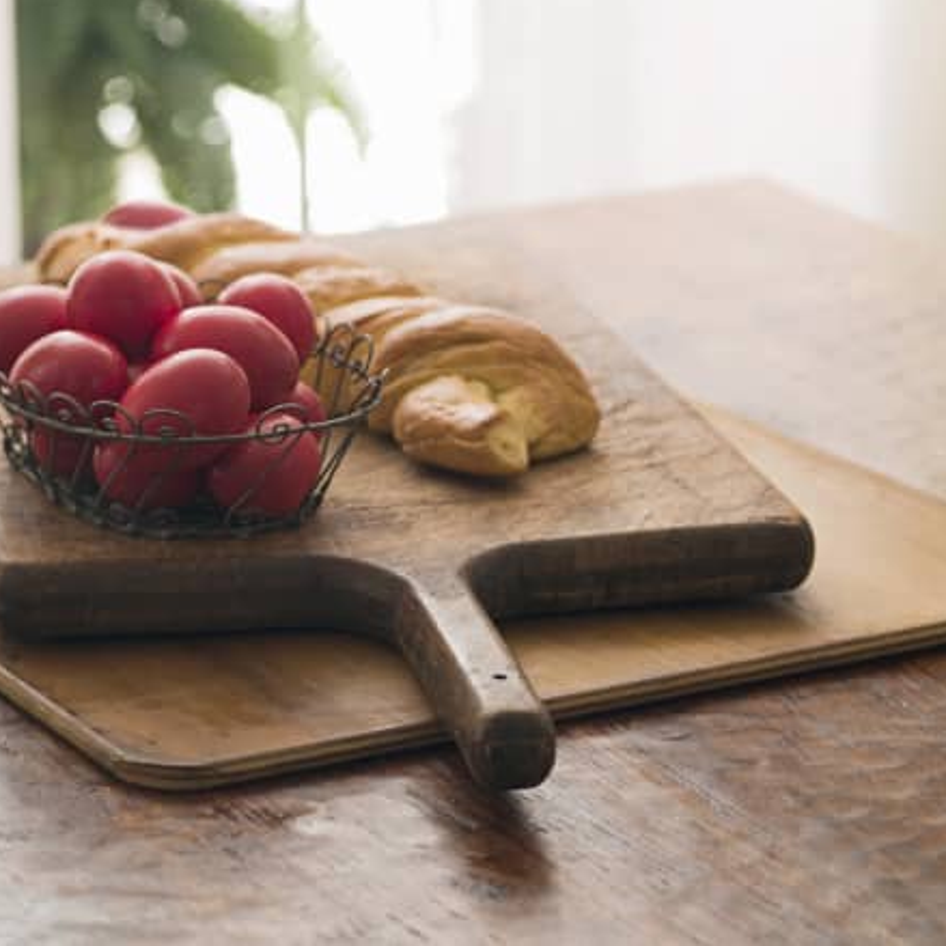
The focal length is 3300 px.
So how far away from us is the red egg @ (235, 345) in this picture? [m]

Approximately 1.234 meters.

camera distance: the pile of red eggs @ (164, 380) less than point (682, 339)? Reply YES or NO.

YES

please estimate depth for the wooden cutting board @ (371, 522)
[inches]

Looks like 49.6 inches.

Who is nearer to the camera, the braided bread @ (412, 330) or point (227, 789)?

Pretty sure it's point (227, 789).

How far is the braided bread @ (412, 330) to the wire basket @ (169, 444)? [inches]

Around 7.3 inches.

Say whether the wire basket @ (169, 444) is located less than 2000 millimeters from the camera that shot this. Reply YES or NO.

YES

